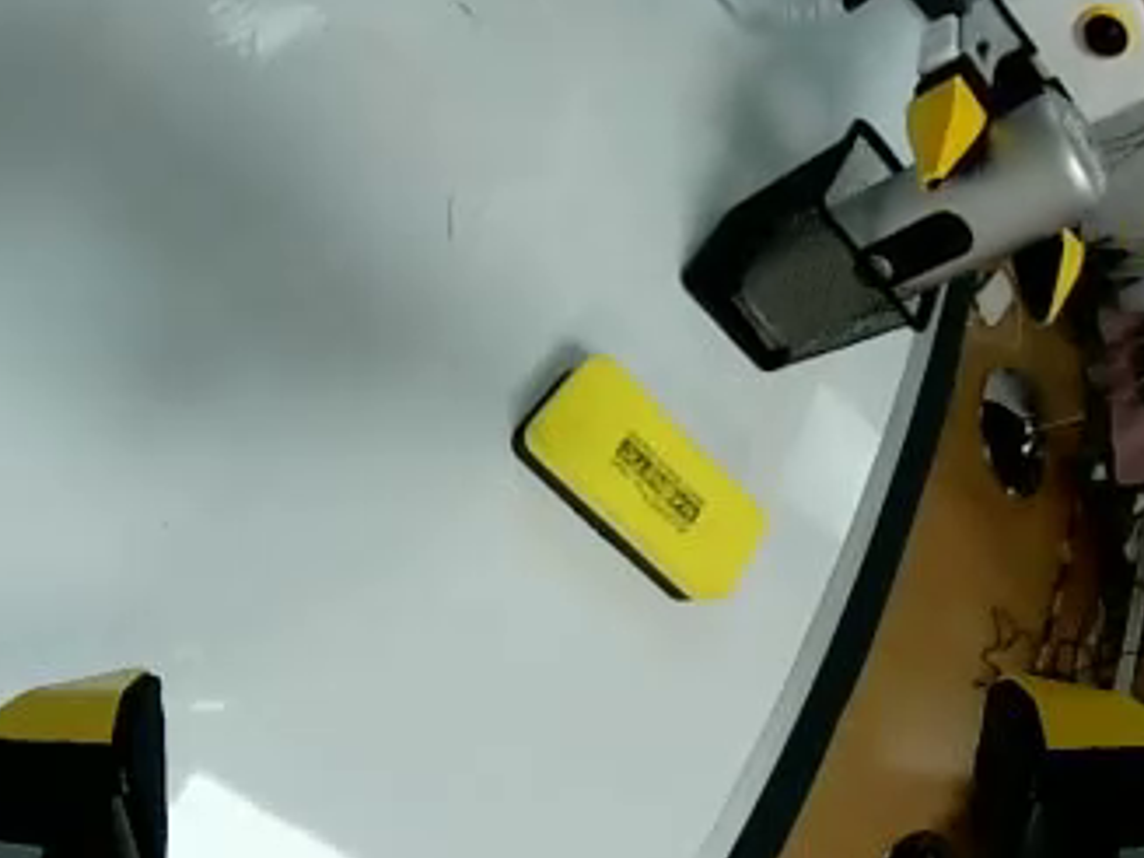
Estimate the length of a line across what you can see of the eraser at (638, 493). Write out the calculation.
Actual size ≈ 5.5 cm
Opposite edges: (600, 534), (689, 440)
Size in pixels = √((689 − 600)² + (534 − 440)²) = 129 px
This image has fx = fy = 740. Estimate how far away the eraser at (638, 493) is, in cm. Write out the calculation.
Depth = focal length × actual size ÷ size in pixels = 740 × 5.5 ÷ 129 = 31.6 cm
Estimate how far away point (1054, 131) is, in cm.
20.5
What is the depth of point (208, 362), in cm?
25.0
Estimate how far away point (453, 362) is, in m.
0.295
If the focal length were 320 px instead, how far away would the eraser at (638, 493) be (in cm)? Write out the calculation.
Depth = focal length × actual size ÷ size in pixels = 320 × 5.5 ÷ 129 = 13.6 cm
